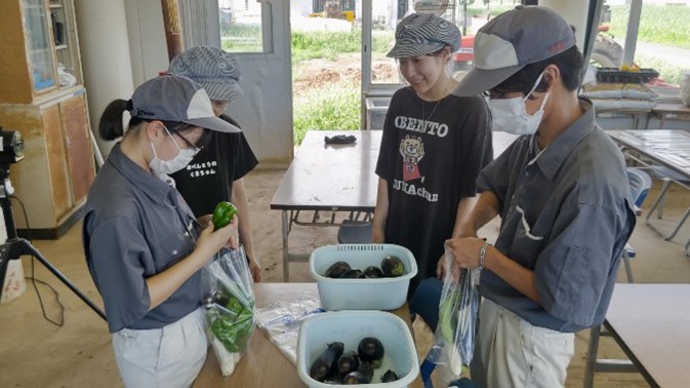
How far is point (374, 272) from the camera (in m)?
1.41
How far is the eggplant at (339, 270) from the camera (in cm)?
140.1
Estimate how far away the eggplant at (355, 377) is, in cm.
104.9
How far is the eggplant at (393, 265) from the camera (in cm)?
141.1
